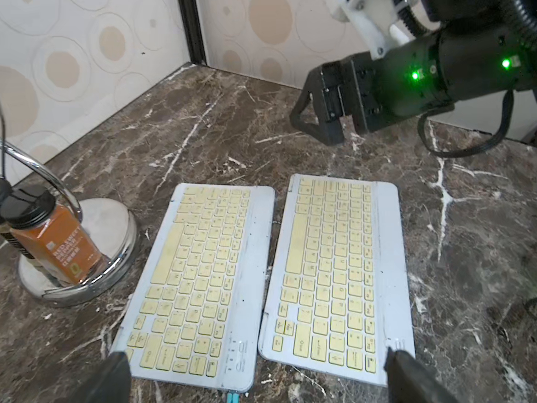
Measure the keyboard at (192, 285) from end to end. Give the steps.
True size ≈ 24.0 cm
Endpoints: (180, 383), (205, 185)
Apparent size = sqrt((205 - 180)^2 + (383 - 185)^2) = 200 px
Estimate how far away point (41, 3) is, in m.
0.499
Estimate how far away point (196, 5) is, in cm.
72.5
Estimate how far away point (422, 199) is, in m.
0.423
